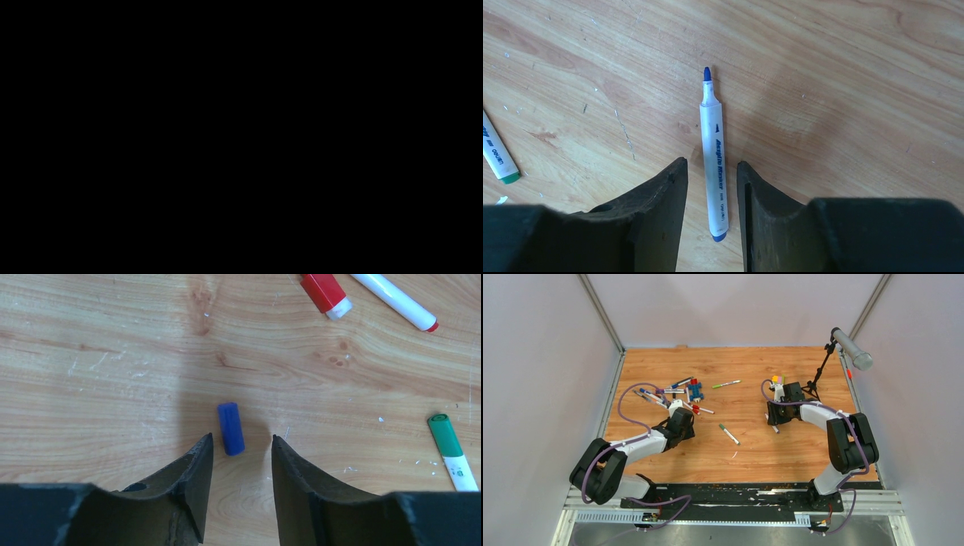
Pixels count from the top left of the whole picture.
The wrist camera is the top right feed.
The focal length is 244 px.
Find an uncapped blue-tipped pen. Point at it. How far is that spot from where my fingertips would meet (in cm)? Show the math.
Where the fingertips would meet: at (711, 164), depth ~ 14.9 cm
Uncapped blue-tipped pen: at (715, 170), depth ~ 14.8 cm
Forward = object depth - fingertip depth = 14.8 - 14.9 = -0.1 cm
Right of the fingertips ~ 0.2 cm
Down from the fingertips ~ 0.4 cm
Distance = sqrt(forward**2 + right**2 + down**2) = sqrt((-0.1)**2 + 0.2**2 + 0.4**2) = 0.5 cm
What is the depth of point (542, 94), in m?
0.168
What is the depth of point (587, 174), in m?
0.182
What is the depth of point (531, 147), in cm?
18.7
